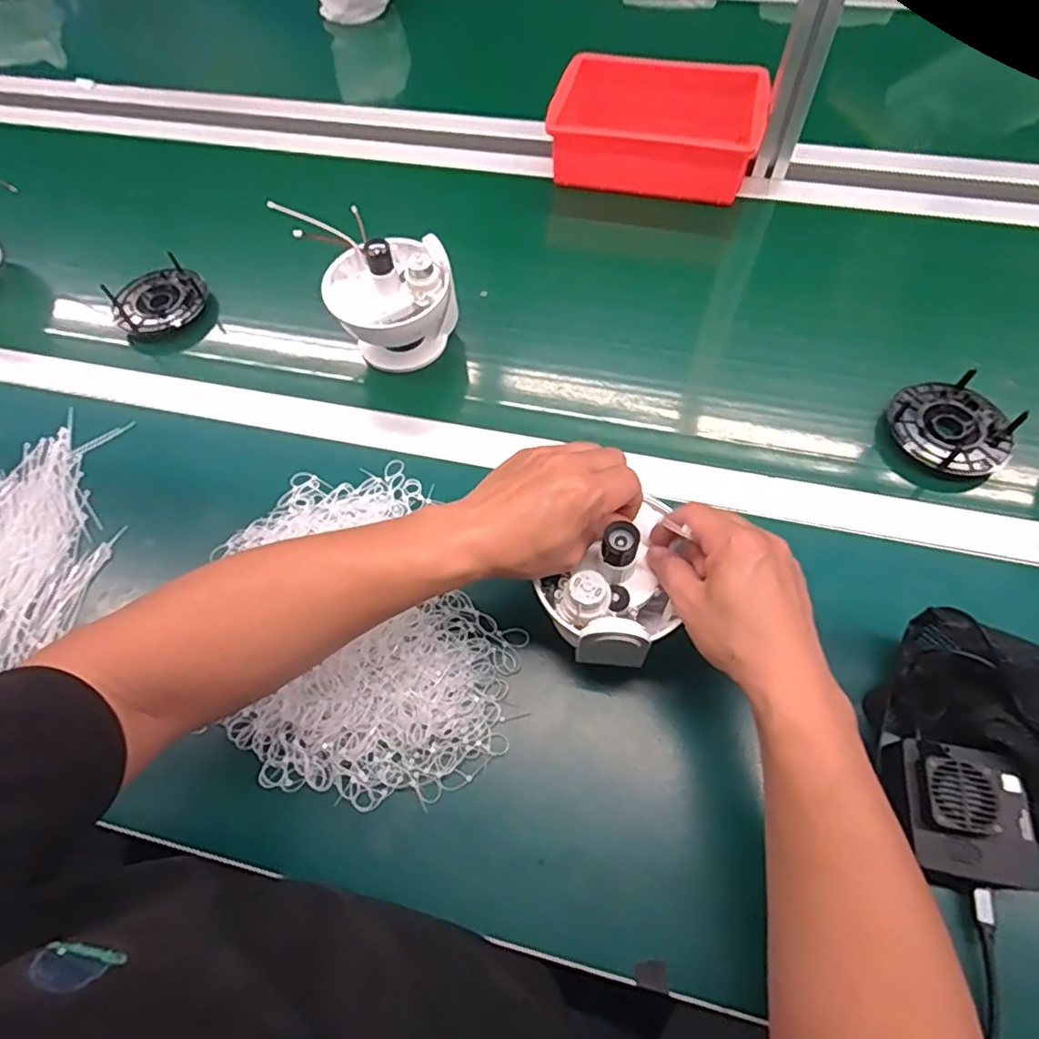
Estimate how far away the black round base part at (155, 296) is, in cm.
67.6
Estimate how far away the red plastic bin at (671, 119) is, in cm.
73.8
